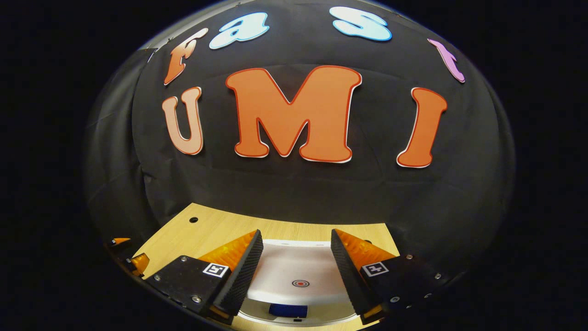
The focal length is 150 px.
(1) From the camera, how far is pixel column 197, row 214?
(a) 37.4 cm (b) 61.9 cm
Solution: (b)
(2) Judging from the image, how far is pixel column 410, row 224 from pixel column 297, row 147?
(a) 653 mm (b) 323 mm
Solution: (a)
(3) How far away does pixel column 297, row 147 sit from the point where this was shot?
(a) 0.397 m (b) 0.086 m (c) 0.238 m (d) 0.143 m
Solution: (a)
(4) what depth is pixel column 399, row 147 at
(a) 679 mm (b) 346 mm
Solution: (b)
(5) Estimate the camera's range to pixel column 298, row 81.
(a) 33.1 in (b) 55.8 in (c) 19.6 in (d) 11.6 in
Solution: (d)
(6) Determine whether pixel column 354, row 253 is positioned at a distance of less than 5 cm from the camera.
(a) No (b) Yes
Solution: (a)
